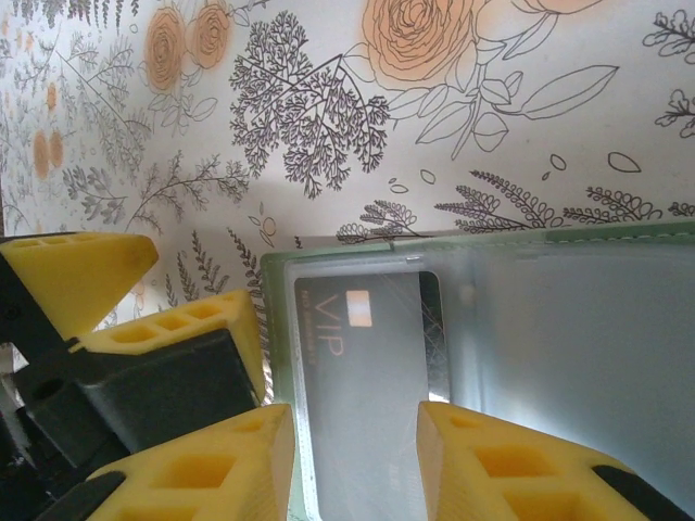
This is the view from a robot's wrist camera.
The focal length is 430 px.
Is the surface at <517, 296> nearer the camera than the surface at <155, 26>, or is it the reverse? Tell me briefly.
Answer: The surface at <517, 296> is in front.
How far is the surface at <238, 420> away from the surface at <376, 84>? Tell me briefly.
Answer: approx 10.2 cm
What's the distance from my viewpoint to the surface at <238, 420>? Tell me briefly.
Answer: I'd say 8.1 cm.
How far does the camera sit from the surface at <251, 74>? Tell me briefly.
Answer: Around 16.7 cm.
